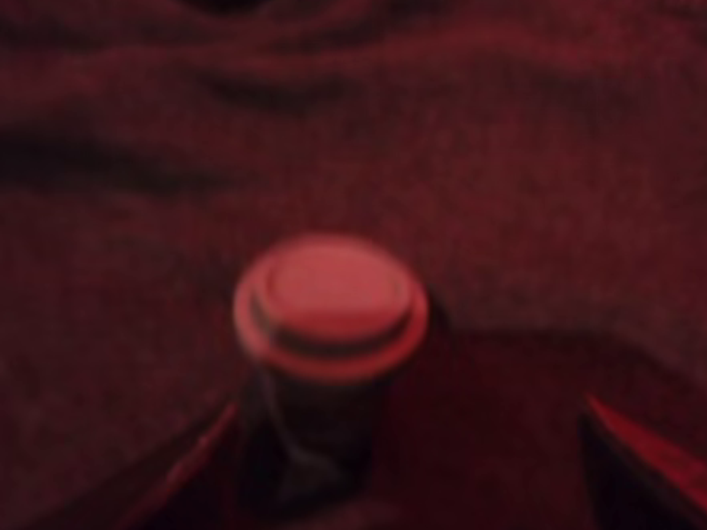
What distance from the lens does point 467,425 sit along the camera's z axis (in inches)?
6.32

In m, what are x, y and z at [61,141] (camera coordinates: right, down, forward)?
(-0.080, -0.034, 0.201)

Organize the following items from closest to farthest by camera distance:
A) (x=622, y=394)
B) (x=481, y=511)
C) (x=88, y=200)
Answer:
1. (x=481, y=511)
2. (x=622, y=394)
3. (x=88, y=200)

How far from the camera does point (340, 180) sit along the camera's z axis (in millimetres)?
208

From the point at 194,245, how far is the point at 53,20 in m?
0.102

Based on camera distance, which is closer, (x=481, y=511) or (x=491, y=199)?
(x=481, y=511)

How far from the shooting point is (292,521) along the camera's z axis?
14.2cm

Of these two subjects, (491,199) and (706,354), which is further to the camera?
(491,199)

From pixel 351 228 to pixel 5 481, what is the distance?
10.1 centimetres

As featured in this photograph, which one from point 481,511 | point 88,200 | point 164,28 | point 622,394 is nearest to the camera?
point 481,511

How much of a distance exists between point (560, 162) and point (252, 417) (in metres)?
0.118

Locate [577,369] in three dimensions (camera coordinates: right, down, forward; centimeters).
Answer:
(5.4, 2.5, 17.3)

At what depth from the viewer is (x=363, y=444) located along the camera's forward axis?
0.492 ft

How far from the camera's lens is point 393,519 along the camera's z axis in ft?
0.472

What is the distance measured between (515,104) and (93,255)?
12.8cm

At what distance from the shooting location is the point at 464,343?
0.578 ft

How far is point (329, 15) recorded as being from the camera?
0.240 m

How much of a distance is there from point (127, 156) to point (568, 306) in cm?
12.6

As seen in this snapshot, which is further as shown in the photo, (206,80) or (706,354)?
(206,80)

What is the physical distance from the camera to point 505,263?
0.192 m

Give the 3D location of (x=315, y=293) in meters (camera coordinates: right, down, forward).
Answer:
(-0.007, 0.005, 0.131)

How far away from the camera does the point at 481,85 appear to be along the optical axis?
0.718ft

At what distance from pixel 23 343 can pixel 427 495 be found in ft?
0.320
